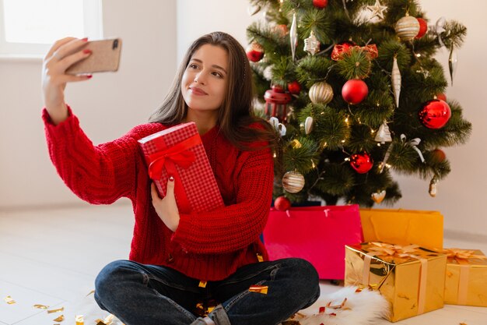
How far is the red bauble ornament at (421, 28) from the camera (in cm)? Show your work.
Endpoints: (421, 17), (419, 38)
Physical size ≈ 6.4 cm
Size in pixels = sqrt((421 - 419)^2 + (38 - 17)^2) = 21 px
Focal length ≈ 520 px
Distance = focal length * physical size / size in pixels = 520 * 6.4 / 21 = 158.5 cm
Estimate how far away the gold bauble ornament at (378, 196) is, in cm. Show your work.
Endpoints: (371, 196), (385, 196)
Physical size ≈ 4.5 cm
Size in pixels = 385 - 371 = 14 px
Distance = focal length * physical size / size in pixels = 520 * 4.5 / 14 = 167.1 cm
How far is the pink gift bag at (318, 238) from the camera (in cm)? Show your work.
Endpoints: (263, 239), (362, 239)
Physical size ≈ 29.5 cm
Size in pixels = 362 - 263 = 99 px
Distance = focal length * physical size / size in pixels = 520 * 29.5 / 99 = 154.9 cm
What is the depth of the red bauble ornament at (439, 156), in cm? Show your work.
Endpoints: (432, 155), (446, 155)
Physical size ≈ 4.4 cm
Size in pixels = 446 - 432 = 14 px
Distance = focal length * physical size / size in pixels = 520 * 4.4 / 14 = 163.4 cm
